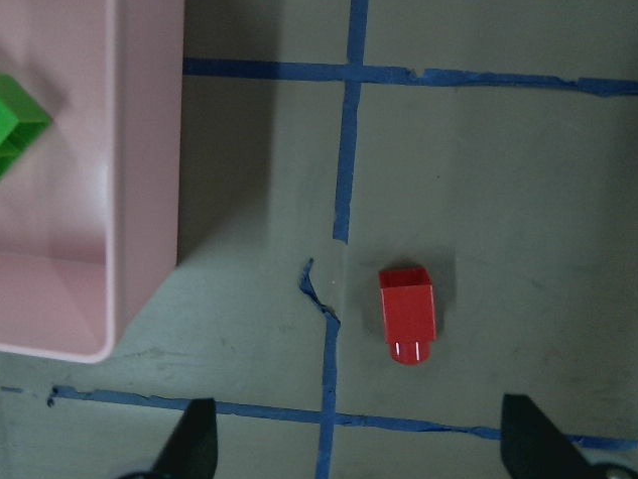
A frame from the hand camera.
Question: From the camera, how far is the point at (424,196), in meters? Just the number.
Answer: 0.295

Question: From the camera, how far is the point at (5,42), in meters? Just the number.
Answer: 0.288

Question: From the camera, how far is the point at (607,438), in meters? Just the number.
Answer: 0.330

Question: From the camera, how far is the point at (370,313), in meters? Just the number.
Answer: 0.319

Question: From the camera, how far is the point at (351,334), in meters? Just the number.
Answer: 0.324

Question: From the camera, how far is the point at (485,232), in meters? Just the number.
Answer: 0.298

